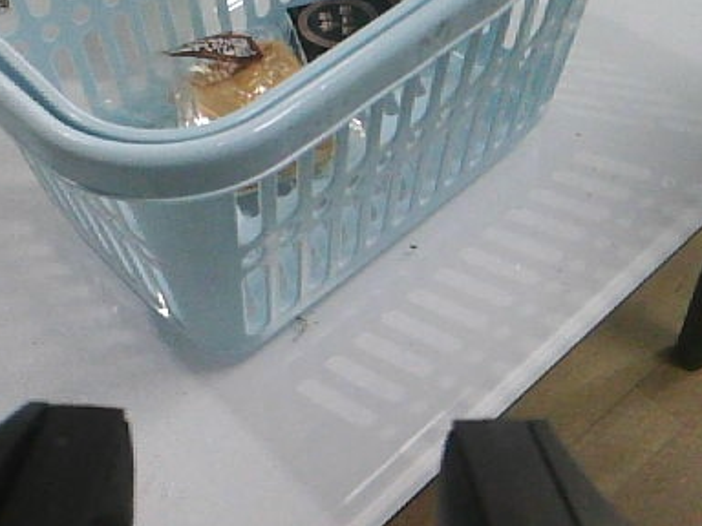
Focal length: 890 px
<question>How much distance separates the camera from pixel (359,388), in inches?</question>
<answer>Around 17.0 in.</answer>
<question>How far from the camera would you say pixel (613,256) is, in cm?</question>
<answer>47.7 cm, roughly.</answer>
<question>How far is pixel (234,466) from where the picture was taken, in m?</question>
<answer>I'd say 0.409 m.</answer>
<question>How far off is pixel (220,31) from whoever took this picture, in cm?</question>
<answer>53.6 cm, roughly.</answer>
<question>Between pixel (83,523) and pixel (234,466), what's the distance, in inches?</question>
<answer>Somewhere around 12.9 in.</answer>
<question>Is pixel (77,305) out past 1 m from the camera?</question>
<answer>no</answer>
